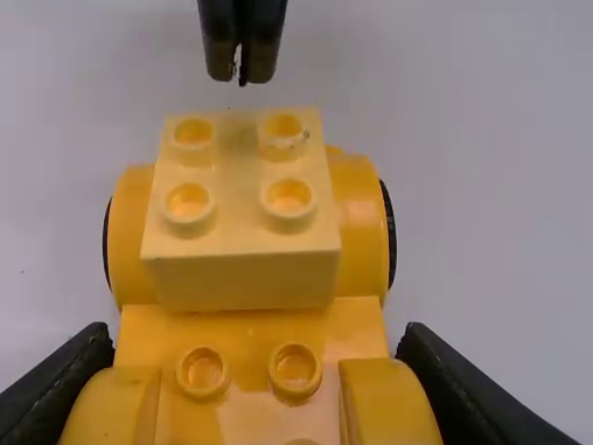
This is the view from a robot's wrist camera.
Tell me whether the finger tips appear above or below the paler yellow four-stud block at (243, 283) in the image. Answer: below
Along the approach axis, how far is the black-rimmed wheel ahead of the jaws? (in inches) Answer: 0.2 inches
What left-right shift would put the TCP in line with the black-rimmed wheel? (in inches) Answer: right by 1.0 inches
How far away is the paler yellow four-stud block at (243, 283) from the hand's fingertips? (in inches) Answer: 1.0 inches
